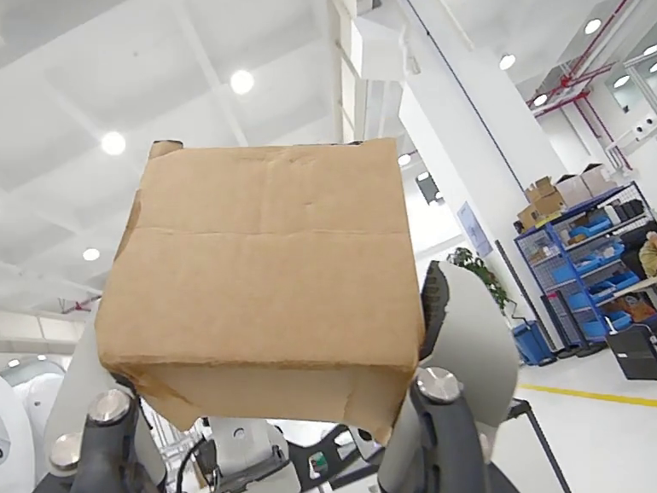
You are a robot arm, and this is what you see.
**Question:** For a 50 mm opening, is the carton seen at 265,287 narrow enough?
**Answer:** No

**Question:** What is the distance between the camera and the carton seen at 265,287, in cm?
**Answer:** About 10.7 cm

